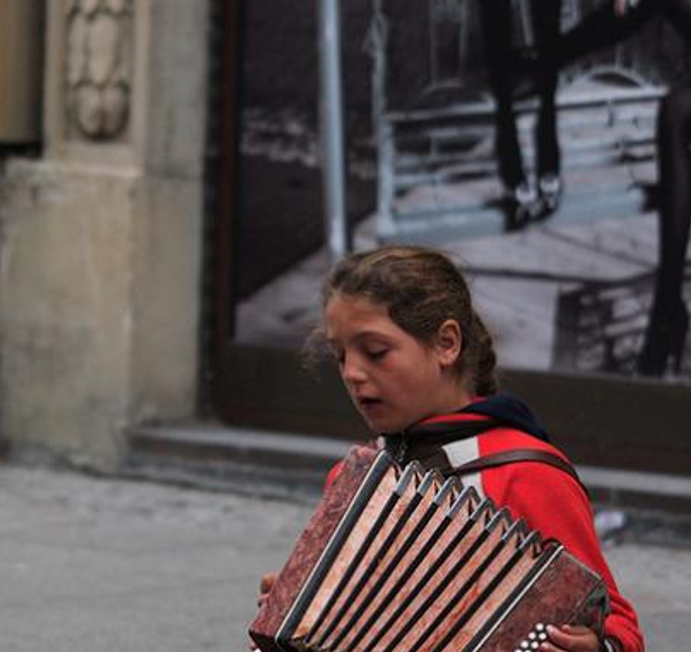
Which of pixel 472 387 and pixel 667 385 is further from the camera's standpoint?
pixel 667 385

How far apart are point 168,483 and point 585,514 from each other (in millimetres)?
11552

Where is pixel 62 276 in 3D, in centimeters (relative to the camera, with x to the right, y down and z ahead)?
(-119, -21, 2053)

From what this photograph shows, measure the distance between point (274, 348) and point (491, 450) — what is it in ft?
39.2

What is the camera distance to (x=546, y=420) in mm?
19015

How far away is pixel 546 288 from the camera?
19.0 m

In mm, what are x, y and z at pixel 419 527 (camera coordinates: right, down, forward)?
(125, 338, 8150)

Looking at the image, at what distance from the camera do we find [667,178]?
60.4 feet

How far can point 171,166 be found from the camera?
20.4m

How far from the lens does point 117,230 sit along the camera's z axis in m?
20.2

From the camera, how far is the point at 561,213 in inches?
747

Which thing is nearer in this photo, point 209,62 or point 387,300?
point 387,300

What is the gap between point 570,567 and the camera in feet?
26.4

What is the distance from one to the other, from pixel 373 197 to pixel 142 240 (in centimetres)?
104

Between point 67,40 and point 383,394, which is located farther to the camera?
point 67,40

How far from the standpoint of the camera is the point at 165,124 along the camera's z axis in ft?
66.7

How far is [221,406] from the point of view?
20.8 metres

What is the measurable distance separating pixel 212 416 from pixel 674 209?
3164mm

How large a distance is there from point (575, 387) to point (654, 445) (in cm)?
45

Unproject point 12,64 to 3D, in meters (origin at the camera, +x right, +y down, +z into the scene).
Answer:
(-1.41, -1.11, 20.62)

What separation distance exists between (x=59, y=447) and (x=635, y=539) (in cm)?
355
